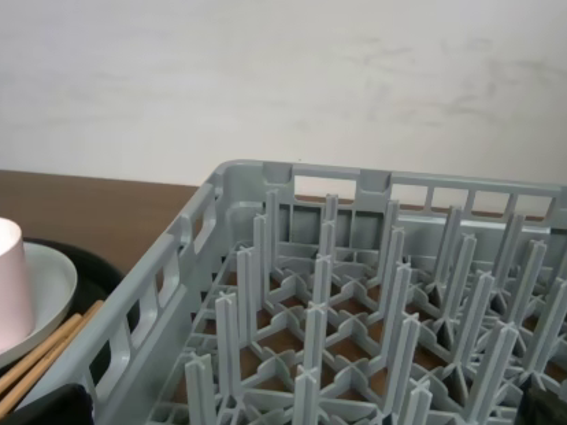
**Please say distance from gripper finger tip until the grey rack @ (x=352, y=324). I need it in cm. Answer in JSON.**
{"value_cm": 25.5}

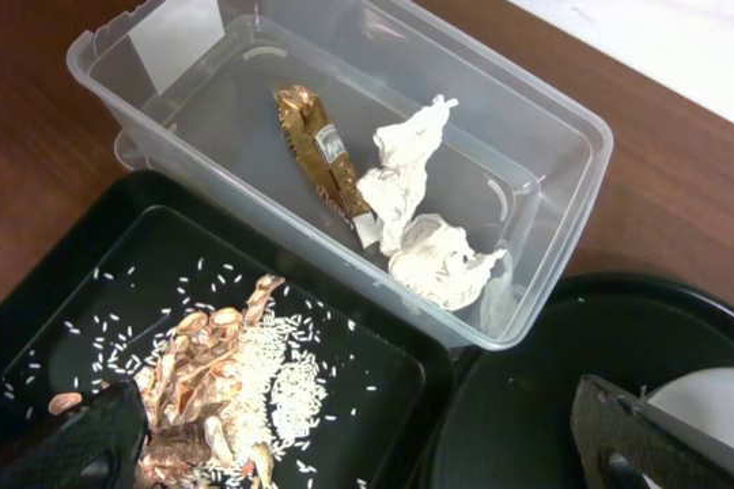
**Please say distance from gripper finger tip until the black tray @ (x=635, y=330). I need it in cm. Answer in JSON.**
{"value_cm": 35.4}

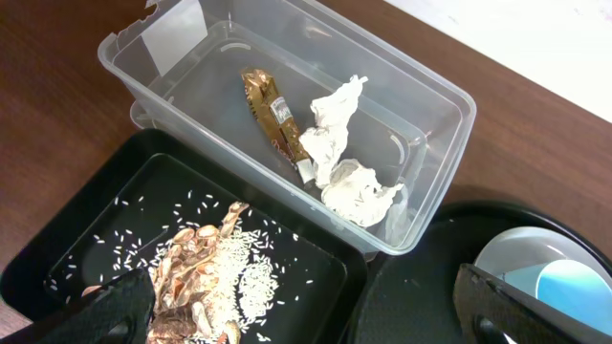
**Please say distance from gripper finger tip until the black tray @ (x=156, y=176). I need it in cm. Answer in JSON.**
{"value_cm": 28.8}

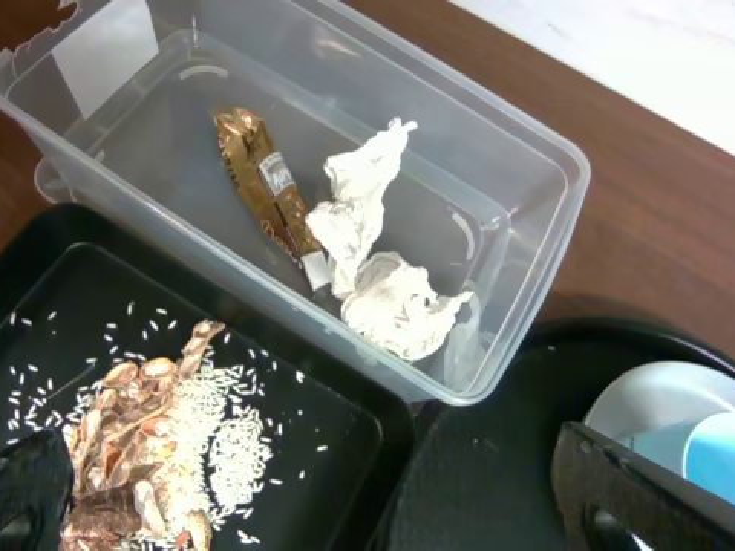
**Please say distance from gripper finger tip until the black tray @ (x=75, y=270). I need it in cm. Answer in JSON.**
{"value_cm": 29.1}

